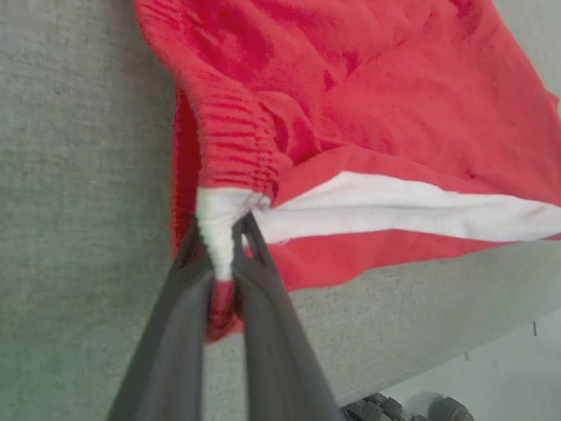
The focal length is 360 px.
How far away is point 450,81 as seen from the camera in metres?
0.21

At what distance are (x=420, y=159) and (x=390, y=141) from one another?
24 mm

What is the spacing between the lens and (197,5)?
11.5 centimetres

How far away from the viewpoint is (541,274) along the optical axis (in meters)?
0.34

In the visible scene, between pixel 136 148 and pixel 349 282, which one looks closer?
pixel 136 148

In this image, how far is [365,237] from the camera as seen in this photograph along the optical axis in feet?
0.54

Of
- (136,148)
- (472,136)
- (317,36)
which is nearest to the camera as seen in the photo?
(136,148)

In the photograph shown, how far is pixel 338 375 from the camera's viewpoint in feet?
0.57

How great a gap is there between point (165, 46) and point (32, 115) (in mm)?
45

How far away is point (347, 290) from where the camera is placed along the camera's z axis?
17.5cm

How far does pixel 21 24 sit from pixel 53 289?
0.251 ft

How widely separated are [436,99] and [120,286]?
0.19 m

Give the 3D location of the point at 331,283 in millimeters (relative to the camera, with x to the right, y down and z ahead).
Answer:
(21, 30, 156)

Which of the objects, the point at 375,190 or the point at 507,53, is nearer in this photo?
the point at 375,190

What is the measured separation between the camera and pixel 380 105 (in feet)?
0.58

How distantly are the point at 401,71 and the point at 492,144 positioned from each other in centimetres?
7.5

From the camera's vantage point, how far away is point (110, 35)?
98 millimetres

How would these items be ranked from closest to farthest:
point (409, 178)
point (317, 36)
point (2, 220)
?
point (2, 220)
point (317, 36)
point (409, 178)

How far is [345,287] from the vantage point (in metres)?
0.17

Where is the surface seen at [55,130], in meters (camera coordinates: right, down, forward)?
(-0.064, -0.023, 0.089)

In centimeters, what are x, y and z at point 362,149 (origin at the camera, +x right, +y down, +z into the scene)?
(3.3, -2.6, 15.2)

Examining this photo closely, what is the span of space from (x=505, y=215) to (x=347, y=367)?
122 mm

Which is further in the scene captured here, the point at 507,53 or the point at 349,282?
the point at 507,53
